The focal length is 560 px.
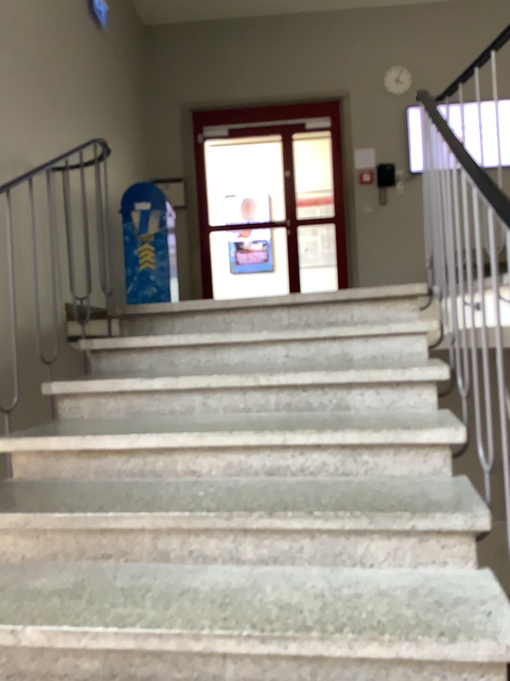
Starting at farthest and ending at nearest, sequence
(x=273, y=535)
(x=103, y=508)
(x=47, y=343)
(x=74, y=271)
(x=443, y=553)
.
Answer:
1. (x=74, y=271)
2. (x=47, y=343)
3. (x=103, y=508)
4. (x=273, y=535)
5. (x=443, y=553)

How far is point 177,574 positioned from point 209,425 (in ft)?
1.89

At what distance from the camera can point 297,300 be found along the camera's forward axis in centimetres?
269

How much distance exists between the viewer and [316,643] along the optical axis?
4.17 ft

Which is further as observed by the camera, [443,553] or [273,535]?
[273,535]

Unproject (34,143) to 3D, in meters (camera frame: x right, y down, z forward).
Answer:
(-1.25, -1.07, 3.16)

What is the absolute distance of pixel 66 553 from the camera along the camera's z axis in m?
1.66

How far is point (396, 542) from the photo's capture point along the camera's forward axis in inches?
59.6

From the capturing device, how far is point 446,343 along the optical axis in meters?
1.89

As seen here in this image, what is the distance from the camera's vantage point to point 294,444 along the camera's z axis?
1.83 meters

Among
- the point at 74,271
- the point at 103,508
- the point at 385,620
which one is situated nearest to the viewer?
the point at 385,620

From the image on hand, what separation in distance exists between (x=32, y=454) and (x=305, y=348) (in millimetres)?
1154

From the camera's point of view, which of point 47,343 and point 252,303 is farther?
point 47,343

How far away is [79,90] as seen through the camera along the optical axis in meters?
3.92

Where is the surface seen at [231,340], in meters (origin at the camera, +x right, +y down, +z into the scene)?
(-0.10, 0.03, 2.47)

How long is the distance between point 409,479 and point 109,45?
173 inches

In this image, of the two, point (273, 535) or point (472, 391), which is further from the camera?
point (472, 391)

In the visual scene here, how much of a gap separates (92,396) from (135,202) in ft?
8.53

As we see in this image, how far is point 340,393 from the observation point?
6.86ft

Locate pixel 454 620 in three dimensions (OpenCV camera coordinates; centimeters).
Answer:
(44, 63, 123)

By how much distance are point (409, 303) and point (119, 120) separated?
3.42 meters

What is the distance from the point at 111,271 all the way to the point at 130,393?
1.09 meters

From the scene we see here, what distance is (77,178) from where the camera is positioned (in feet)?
11.7
